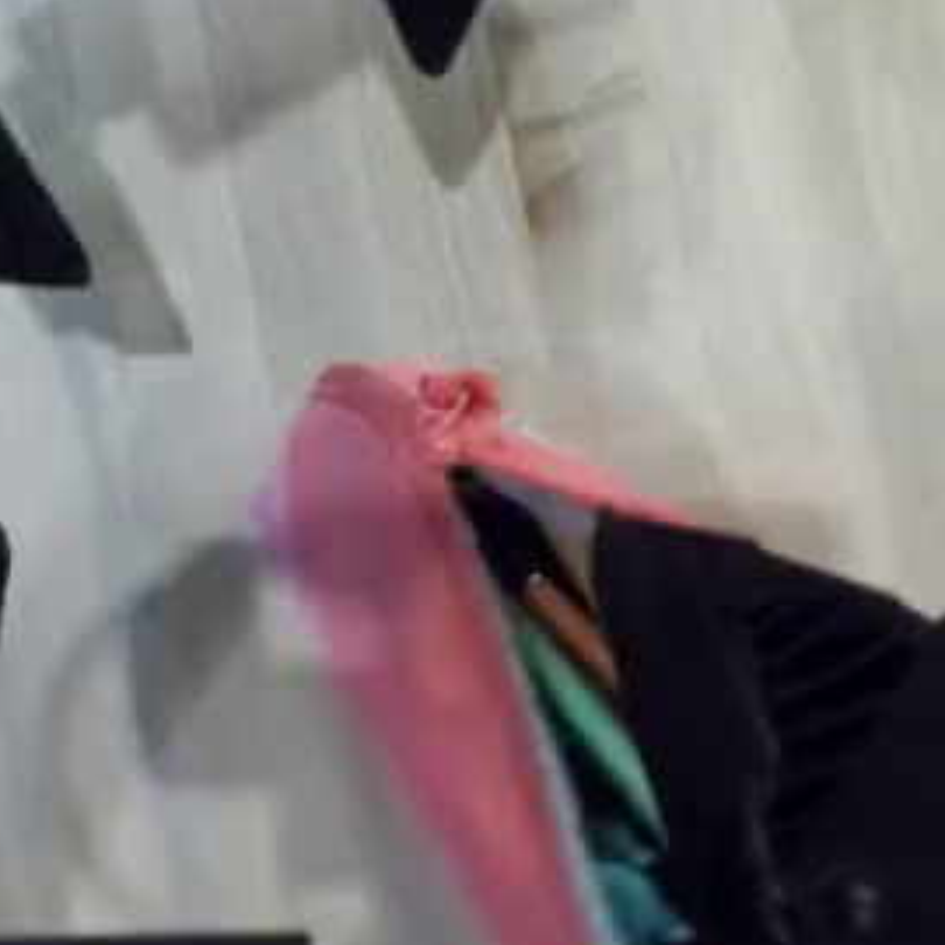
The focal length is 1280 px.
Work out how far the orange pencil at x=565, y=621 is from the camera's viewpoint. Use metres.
0.373
